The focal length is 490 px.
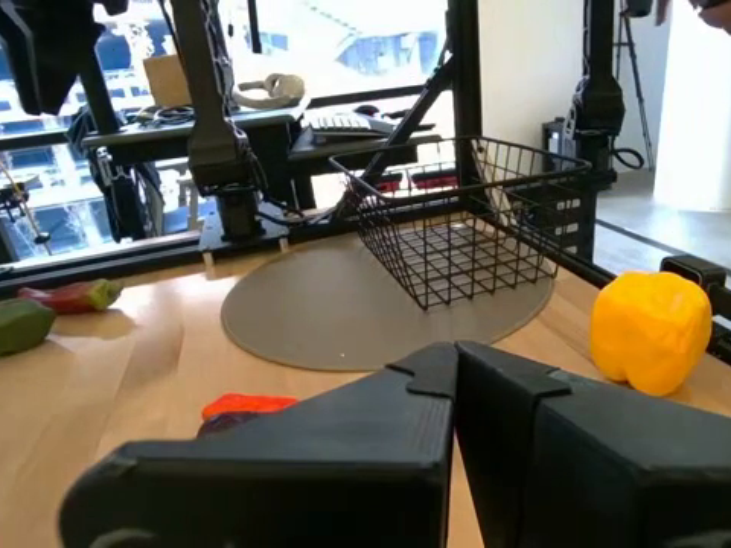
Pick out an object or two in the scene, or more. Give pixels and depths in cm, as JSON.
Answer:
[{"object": "round grey mat", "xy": [312, 297], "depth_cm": 56.9}]

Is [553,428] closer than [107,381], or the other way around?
[553,428]

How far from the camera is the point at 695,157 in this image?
2639 millimetres

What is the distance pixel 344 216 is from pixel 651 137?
3226 mm

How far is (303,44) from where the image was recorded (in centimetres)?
254.1

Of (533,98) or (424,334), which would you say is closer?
(424,334)

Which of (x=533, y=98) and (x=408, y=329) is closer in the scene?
(x=408, y=329)

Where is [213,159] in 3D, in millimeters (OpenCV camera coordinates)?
(-200, -153, 676)

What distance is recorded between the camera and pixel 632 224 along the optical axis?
2.605 metres

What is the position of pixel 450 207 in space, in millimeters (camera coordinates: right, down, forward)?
(144, -112, 827)

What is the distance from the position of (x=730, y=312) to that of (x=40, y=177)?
9.826 feet

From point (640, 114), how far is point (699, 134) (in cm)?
65.2

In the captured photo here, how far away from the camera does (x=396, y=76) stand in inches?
106.52

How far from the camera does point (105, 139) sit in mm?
1292

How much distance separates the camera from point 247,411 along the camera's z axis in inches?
13.97

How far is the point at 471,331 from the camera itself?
1.502ft

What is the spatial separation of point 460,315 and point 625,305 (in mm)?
181

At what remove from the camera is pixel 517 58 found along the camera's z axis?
9.421 ft
